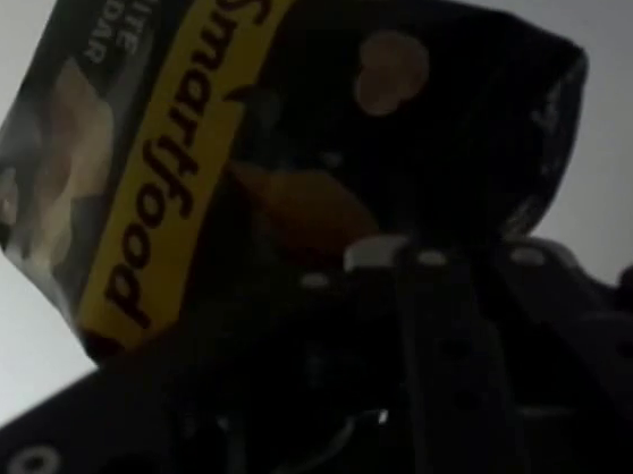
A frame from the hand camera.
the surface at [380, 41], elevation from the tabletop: 7.7 cm
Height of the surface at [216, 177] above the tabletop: 10.2 cm
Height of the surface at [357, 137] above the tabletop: 9.1 cm
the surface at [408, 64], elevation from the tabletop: 7.9 cm
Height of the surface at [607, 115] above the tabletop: 0.0 cm
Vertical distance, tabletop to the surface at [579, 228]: 0.0 cm
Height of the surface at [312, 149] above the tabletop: 9.5 cm
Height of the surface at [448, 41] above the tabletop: 7.3 cm
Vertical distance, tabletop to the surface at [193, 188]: 10.3 cm
